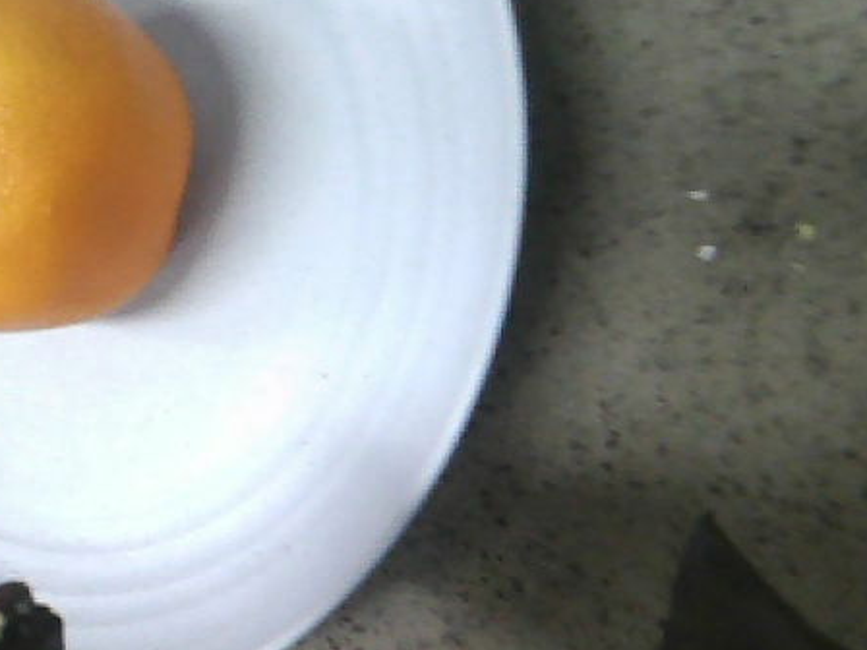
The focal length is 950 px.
Which half of the frame is the worse place to drop a tool that must not touch the orange at column 2, row 126, right or left?
=> Left.
In a 180-degree rotated copy of this photo, is the gripper to the left of the orange at column 2, row 126?
=> Yes.
If you pull the plate at column 196, row 463 toward the centre of the photo, on which side of it are you, left or right?
=> Right.
To protect a centred gripper from the plate at column 196, row 463, on which side should a bumper pad go, left or right?
=> Left.
